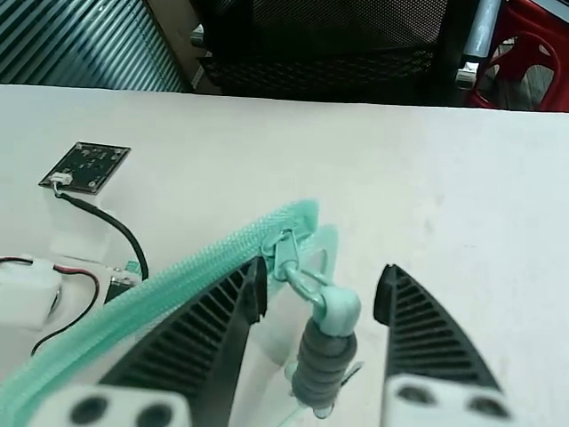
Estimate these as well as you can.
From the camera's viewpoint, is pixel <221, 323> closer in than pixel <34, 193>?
yes
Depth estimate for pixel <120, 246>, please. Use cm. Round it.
about 36cm
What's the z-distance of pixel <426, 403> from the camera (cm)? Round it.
about 7cm
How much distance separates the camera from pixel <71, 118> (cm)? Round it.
about 44cm
